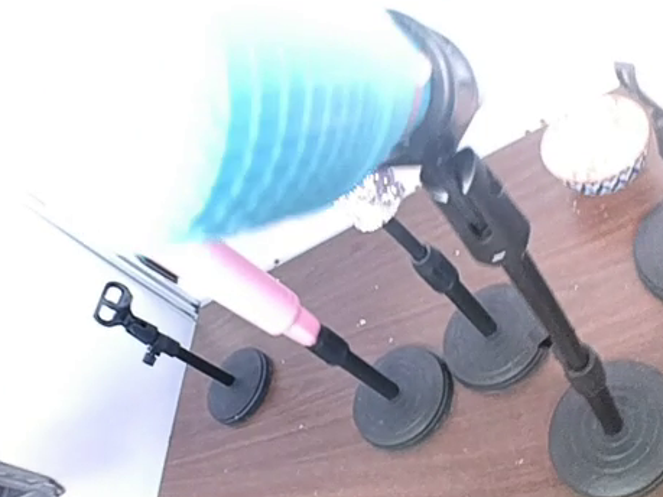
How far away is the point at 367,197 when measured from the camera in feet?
0.834

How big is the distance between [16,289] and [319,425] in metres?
0.507

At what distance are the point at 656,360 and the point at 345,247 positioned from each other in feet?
1.448

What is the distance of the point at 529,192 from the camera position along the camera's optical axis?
1.713ft

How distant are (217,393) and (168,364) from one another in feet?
0.697

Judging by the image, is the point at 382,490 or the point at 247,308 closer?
the point at 247,308

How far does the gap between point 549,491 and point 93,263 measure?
768 millimetres

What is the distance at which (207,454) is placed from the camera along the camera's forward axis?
614 millimetres

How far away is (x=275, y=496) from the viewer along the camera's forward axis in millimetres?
498

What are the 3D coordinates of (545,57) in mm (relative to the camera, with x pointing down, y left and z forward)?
(-236, -266, 538)

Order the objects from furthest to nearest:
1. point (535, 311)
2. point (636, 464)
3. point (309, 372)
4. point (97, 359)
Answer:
point (97, 359)
point (309, 372)
point (636, 464)
point (535, 311)

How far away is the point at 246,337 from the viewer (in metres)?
0.719

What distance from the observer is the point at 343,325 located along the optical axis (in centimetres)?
59.8

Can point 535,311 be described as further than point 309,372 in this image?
No

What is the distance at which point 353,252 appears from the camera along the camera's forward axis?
67.2 cm

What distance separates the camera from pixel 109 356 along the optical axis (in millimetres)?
736

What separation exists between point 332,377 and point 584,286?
296mm

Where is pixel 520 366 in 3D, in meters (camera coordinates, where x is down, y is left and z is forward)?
(0.099, -0.165, 0.395)

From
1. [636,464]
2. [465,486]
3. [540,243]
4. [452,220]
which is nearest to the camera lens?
[452,220]

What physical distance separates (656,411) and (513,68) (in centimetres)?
42.6

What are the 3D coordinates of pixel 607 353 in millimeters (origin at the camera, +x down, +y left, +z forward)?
(84, -233, 362)

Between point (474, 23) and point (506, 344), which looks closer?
point (506, 344)

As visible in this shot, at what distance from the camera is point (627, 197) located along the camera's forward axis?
430 mm
